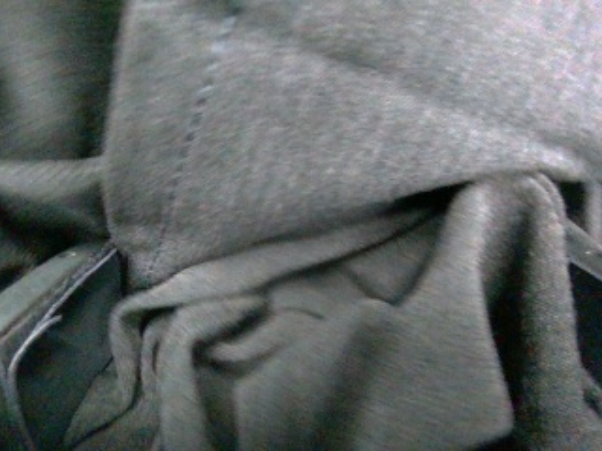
The point at [367, 156] from the point at [322, 250], distance, in centimetres? Answer in a sentence.
My estimate is 2.0cm.
Could you estimate how far the point at [322, 250] is from the camera, in centimetres? Tell me briefly.
Estimated at 8.1cm.
From the viewpoint of this shot, is the point at [386, 162] under 3cm away?
no
distance camera the point at [420, 158]
Answer in centimetres. Answer in a sentence.
The point at [420, 158] sits about 7.3cm away.
